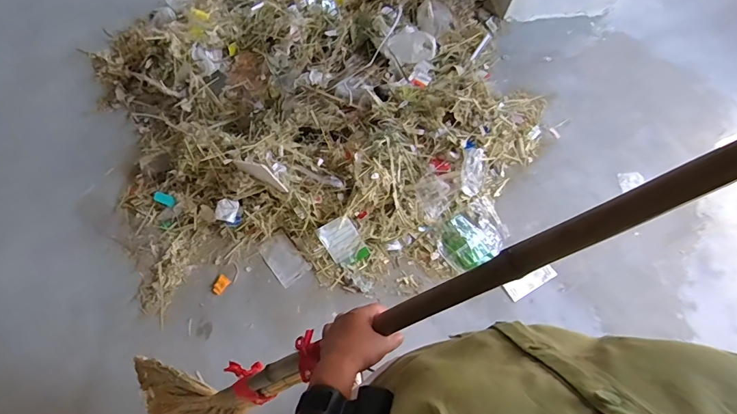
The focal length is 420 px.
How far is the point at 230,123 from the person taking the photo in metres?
1.461

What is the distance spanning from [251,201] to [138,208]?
0.385m

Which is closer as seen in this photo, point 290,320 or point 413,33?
point 290,320

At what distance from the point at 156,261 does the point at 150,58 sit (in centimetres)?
72.3

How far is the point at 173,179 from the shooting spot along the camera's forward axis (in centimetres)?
137.3

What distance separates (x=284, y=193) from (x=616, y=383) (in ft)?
3.757

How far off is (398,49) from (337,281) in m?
0.868

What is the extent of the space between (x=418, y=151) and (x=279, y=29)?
0.643 m

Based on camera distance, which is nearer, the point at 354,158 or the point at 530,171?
the point at 354,158

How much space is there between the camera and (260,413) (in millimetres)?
1147

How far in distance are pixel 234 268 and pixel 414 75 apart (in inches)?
37.24

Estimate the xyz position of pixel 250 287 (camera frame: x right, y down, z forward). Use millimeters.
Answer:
(-377, 256, 1326)

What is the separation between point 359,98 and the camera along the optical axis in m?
1.558

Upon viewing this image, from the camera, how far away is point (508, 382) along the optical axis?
0.271 m

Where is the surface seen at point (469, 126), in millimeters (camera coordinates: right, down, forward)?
(346, -279, 1494)

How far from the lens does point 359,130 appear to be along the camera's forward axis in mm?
1519

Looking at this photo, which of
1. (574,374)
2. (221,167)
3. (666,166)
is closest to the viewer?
(574,374)

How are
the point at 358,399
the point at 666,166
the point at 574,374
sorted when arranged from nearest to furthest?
the point at 574,374
the point at 358,399
the point at 666,166

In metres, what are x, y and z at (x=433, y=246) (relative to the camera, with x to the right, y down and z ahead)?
(0.207, 0.128, 1.380)

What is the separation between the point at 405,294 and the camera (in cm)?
134.9

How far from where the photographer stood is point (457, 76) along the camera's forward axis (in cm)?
159.9

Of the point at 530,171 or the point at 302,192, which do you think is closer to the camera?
the point at 302,192

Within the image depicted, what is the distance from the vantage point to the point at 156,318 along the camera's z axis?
4.145 ft
